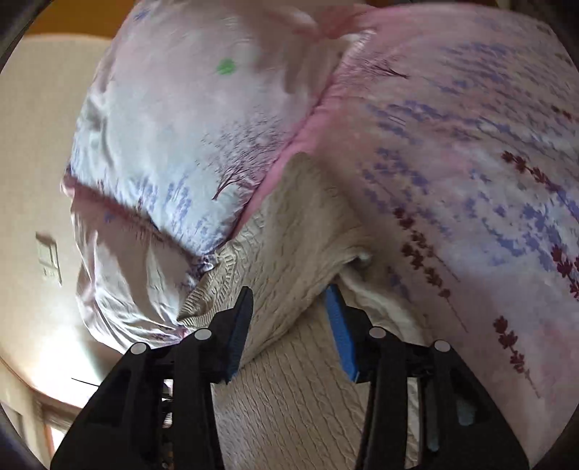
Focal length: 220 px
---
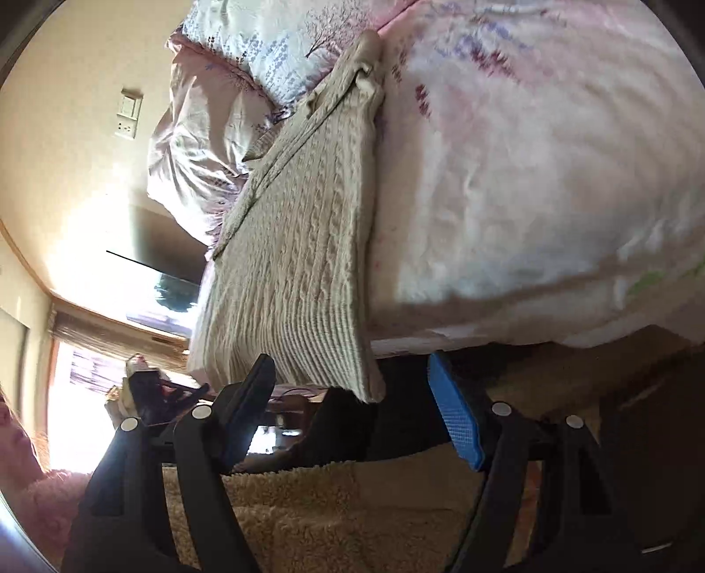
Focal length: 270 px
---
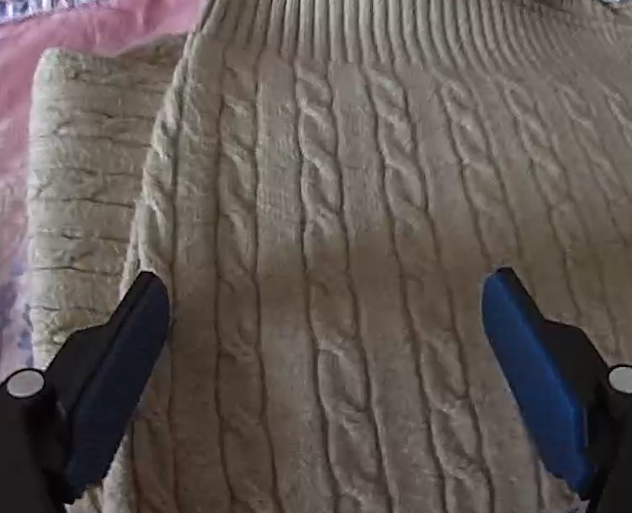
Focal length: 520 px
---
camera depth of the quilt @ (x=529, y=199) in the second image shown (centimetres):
8.0
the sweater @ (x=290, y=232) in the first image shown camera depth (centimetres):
20.8
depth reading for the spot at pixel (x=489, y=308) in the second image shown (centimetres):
10.8
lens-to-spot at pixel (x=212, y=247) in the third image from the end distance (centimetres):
34.9
